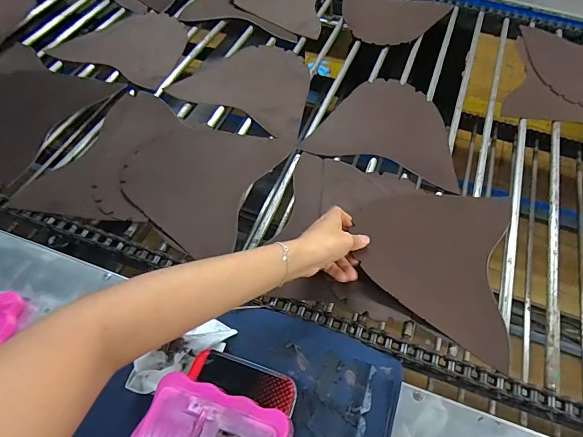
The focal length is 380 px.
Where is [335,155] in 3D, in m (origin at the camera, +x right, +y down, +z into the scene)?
(0.073, -0.103, 0.623)

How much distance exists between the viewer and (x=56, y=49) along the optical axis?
78.6 cm

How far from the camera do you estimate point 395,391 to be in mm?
413

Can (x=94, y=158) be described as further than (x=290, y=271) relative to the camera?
Yes

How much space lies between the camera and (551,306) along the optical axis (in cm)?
47.3

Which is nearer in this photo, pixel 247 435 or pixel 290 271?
pixel 247 435

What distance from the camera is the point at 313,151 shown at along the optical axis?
62.6 cm

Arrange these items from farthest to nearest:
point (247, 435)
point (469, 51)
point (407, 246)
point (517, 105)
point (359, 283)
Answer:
1. point (469, 51)
2. point (517, 105)
3. point (407, 246)
4. point (359, 283)
5. point (247, 435)

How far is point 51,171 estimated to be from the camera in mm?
591

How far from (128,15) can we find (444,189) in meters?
0.757

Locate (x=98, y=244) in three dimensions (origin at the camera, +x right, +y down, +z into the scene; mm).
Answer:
(-264, 35, 541)

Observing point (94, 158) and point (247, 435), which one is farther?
point (94, 158)

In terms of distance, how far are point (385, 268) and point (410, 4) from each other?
676 millimetres

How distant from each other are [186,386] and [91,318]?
8.8 cm

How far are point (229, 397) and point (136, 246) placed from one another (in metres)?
0.310

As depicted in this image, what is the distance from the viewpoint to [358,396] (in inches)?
16.10

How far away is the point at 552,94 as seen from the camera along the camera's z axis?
698mm

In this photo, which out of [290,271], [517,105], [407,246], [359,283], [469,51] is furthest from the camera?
[469,51]

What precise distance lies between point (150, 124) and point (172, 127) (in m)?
0.035

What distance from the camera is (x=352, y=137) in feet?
2.124

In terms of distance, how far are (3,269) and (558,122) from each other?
0.883 metres

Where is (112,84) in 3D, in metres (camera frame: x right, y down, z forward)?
(-0.330, -0.248, 0.726)

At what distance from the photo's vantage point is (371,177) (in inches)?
23.40
